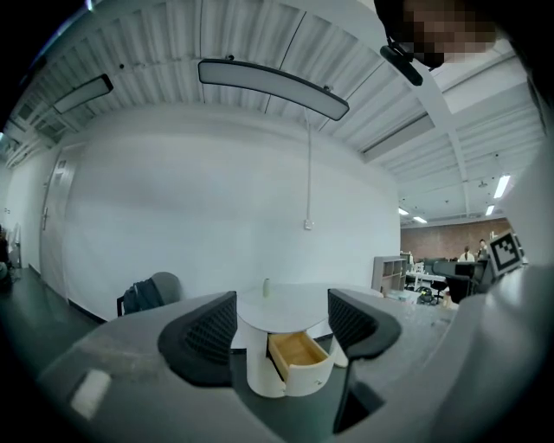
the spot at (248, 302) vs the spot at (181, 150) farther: The spot at (181, 150).
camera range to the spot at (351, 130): 51.5 inches.
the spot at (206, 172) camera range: 39.0 inches.
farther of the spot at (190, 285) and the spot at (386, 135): The spot at (386, 135).
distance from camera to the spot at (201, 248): 36.4 inches.
